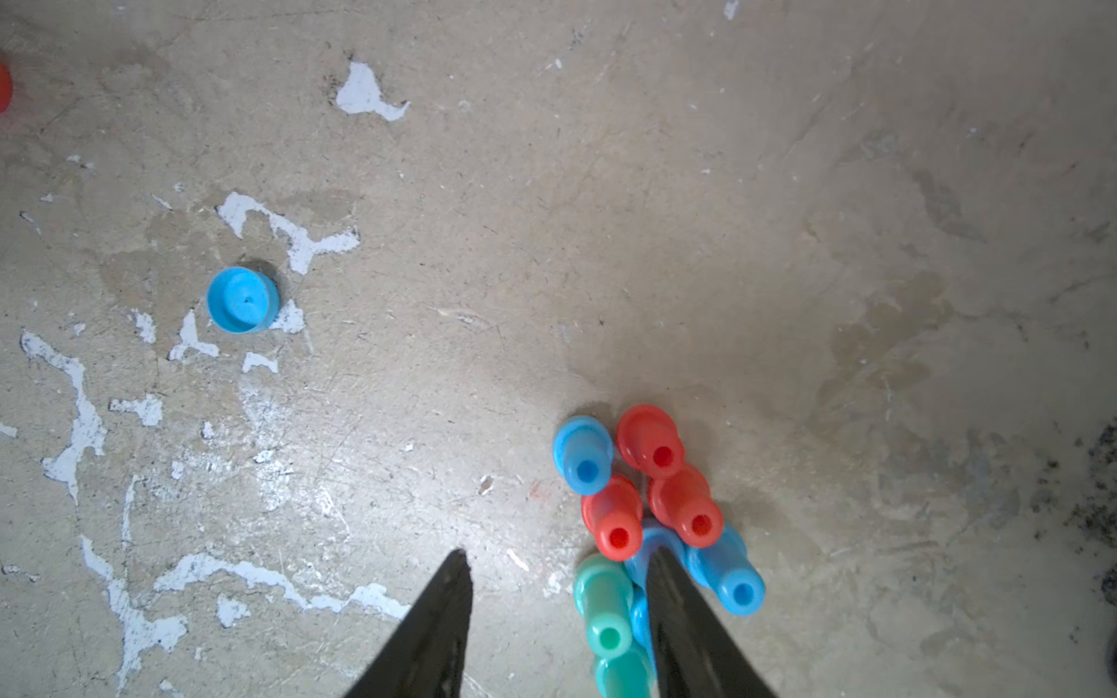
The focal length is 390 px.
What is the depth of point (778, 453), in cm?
18.0
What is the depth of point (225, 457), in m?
0.18
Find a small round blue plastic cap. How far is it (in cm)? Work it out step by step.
Location: (242, 296)
Opposite edges: (206, 300), (278, 300)
Span in the image = 278 − 206 = 72 px
Physical span ≈ 3.0 cm
Depth = focal length × physical span / span in the image = 390 × 3.0 / 72 = 16.2 cm
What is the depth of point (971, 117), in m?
0.18
